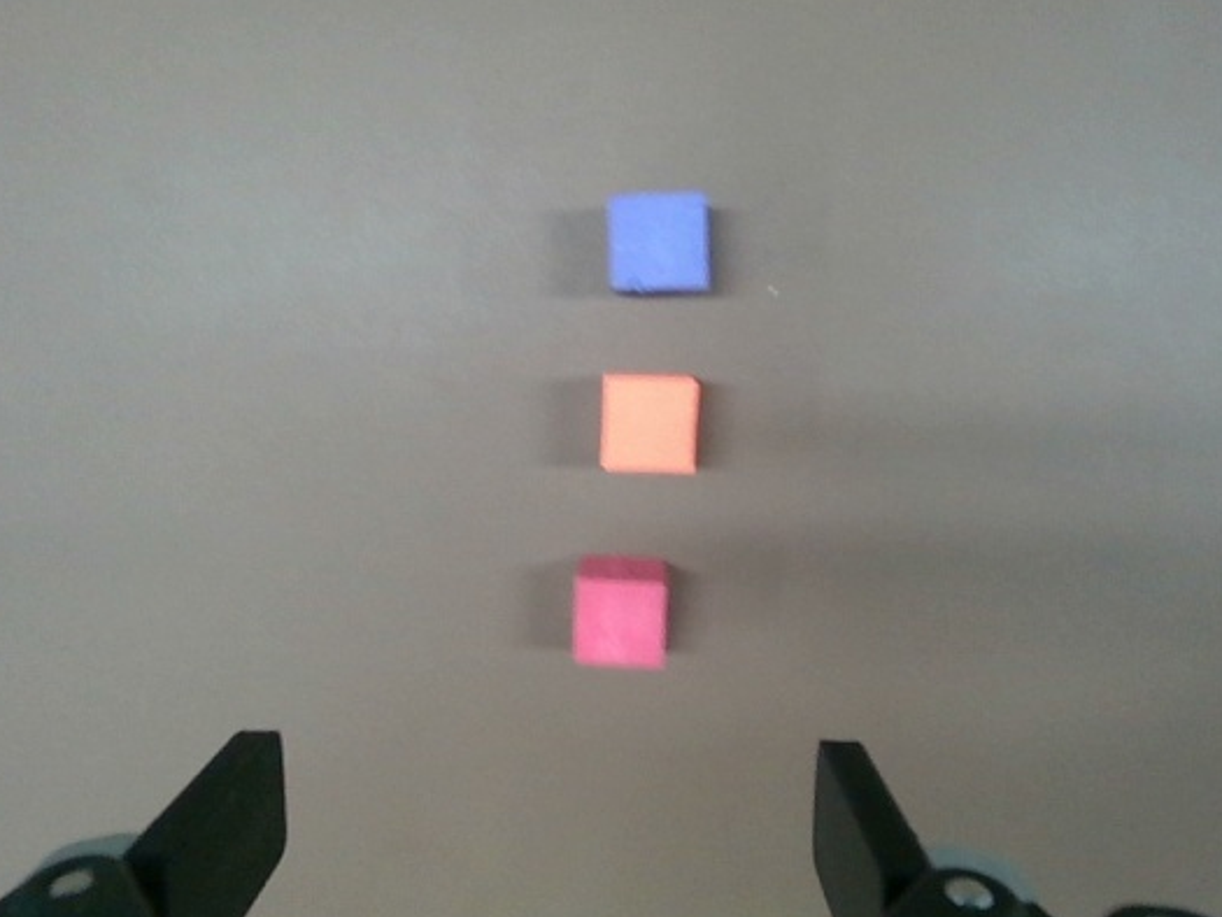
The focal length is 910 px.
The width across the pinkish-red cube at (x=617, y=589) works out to 61mm.
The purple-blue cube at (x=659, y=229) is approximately 60mm in width.
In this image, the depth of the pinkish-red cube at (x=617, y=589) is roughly 603mm.
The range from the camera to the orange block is 581mm.
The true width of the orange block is 60mm.
